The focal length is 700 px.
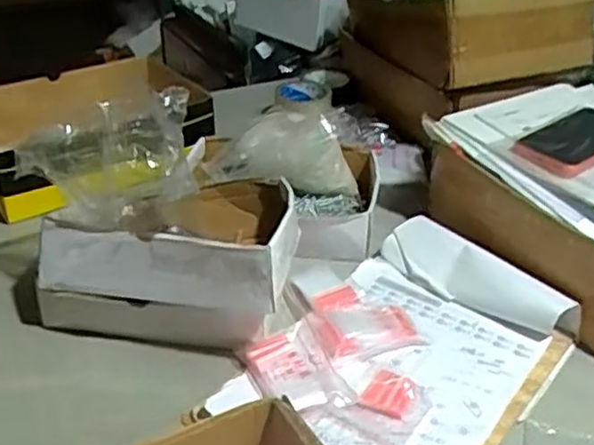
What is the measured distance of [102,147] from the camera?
0.720m

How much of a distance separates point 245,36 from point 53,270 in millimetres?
725

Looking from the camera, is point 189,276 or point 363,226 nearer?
point 189,276

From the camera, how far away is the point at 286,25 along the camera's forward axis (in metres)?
1.274

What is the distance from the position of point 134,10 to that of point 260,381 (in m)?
1.870

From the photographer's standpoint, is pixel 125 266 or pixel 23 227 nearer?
pixel 125 266

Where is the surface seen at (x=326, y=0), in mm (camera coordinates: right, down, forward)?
(45, -337, 1065)

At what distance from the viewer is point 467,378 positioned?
63.4cm

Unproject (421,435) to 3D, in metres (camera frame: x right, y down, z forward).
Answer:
(0.104, 0.179, 0.586)

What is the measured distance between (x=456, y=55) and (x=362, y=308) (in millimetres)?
360

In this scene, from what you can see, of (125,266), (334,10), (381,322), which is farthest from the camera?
(334,10)

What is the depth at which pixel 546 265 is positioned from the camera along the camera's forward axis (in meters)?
0.708

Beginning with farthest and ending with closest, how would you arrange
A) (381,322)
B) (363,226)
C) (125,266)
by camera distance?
(363,226) → (381,322) → (125,266)

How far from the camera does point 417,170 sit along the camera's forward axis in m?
0.932

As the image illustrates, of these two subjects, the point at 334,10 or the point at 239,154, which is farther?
the point at 334,10

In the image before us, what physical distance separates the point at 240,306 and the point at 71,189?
303 mm

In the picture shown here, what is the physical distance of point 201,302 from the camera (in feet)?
2.062

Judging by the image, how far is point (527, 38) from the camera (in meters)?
0.864

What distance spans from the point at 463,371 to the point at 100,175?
1.415 ft

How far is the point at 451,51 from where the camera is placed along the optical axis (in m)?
0.853

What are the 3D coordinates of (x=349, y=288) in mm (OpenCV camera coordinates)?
(53, 67, 712)

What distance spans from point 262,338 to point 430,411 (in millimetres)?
167

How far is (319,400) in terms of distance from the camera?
604 mm
